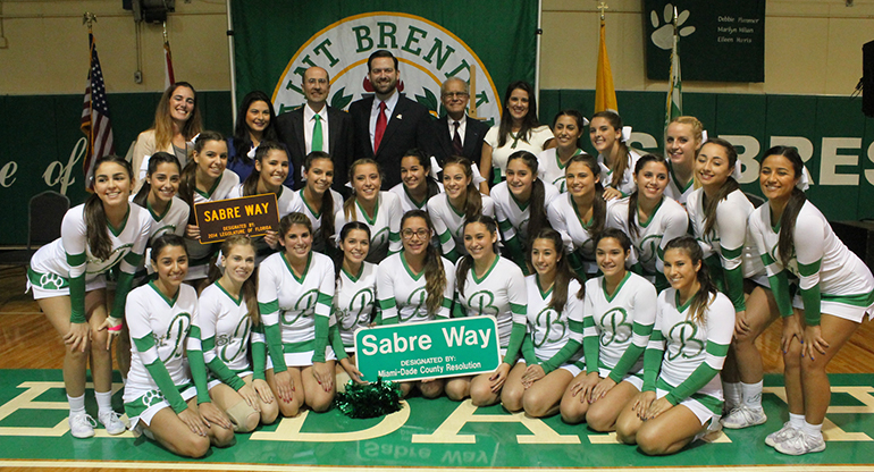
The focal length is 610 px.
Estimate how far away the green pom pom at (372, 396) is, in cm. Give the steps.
Edges: (334, 401), (400, 398)
Physical size ≈ 35.7 cm
Size in pixels = sqrt((400 - 334)^2 + (401 - 398)^2) = 66 px
Distance from the camera = focal length * physical size / size in pixels = 610 * 35.7 / 66 = 330.0 cm
